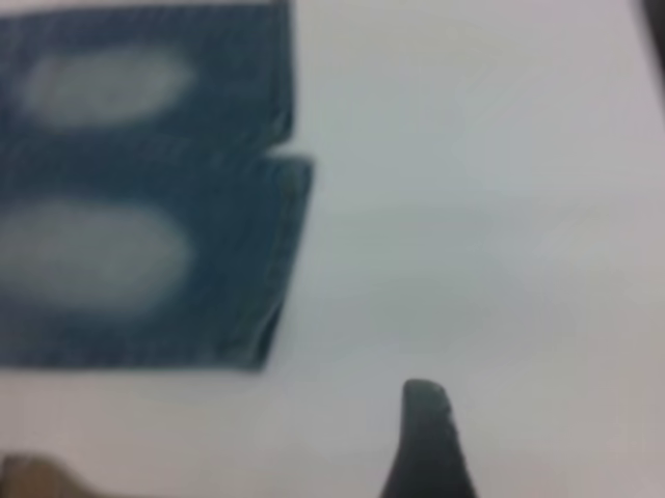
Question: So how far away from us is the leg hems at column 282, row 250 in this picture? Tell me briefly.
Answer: I'd say 45.2 cm.

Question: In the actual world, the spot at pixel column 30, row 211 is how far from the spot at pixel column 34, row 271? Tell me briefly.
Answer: ~5.5 cm

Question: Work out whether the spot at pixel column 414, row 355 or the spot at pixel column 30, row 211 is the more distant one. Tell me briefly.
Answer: Looks like the spot at pixel column 30, row 211.

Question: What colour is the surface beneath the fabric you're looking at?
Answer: The surface is white.

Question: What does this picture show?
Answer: A blurry view of part of a faded denim garment, which looks like a pair of jeans or shorts, lying on a white surface.

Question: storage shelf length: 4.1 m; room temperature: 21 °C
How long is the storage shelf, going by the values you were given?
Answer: The storage shelf is 4.1 m long.

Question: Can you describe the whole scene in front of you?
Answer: Dark blue denim with two pale, faded patches comes in from the left and lies on a plain white surface. A dark, narrow shape sticks up from the bottom edge, probably one of my gripper's fingers, and something brownish shows in the bottom left corner. The whole image is out of focus.

